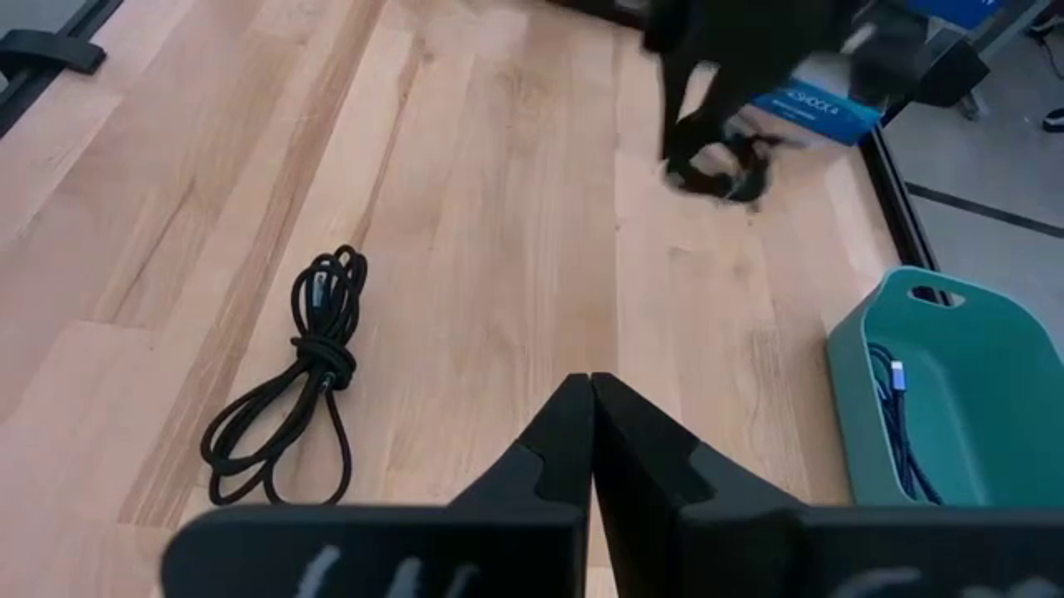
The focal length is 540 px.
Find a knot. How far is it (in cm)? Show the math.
Pixel: (320, 349)
Edge pixels: (303, 336), (351, 377)
Span in pixels = sqrt((351 - 303)^2 + (377 - 336)^2) = 63 px
True span ≈ 3.4 cm
Depth = focal length * true span / span in pixels = 540 * 3.4 / 63 = 29.1 cm
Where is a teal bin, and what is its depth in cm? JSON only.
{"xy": [973, 349], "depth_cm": 42.6}
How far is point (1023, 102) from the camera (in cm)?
270.6
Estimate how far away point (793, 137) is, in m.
0.570
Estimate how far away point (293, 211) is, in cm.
36.5
